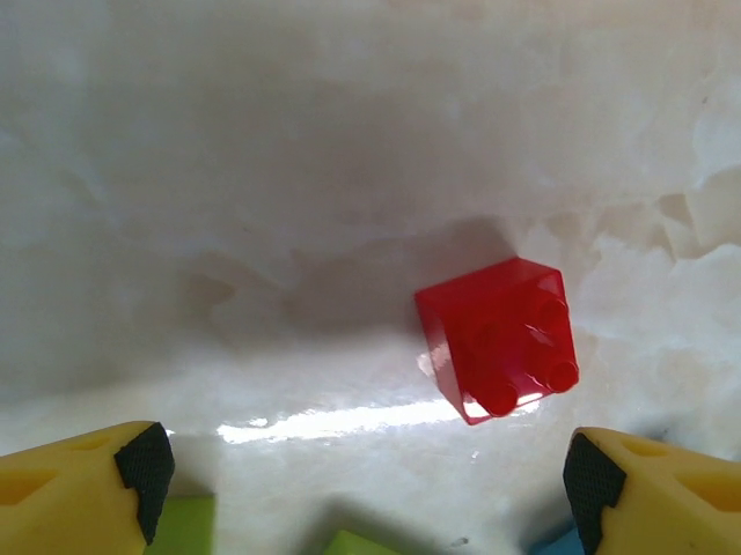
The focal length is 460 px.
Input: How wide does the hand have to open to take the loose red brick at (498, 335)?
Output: 1.4 in, roughly.
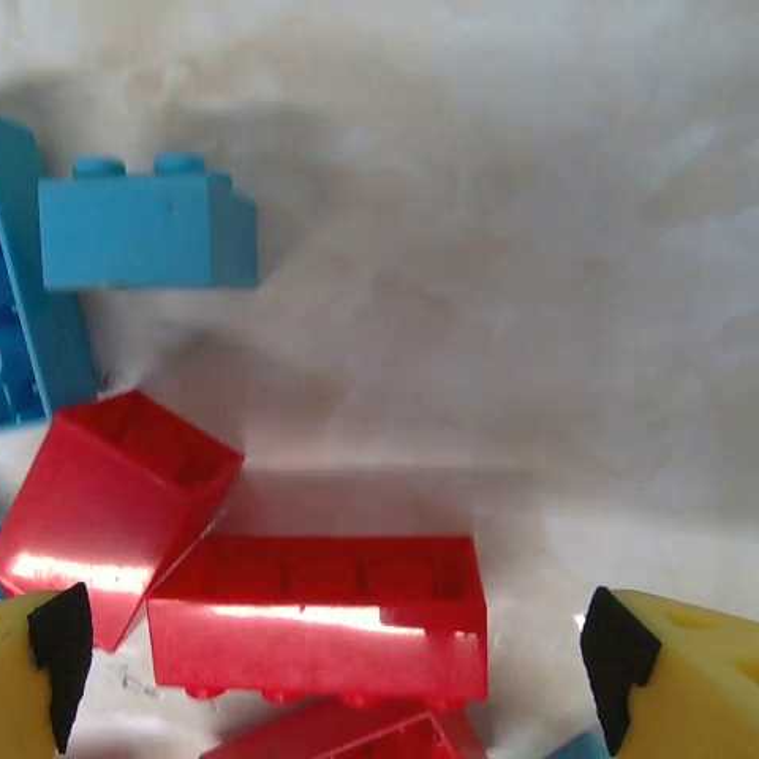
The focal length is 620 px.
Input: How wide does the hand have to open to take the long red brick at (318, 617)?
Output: 1.3 in, roughly.
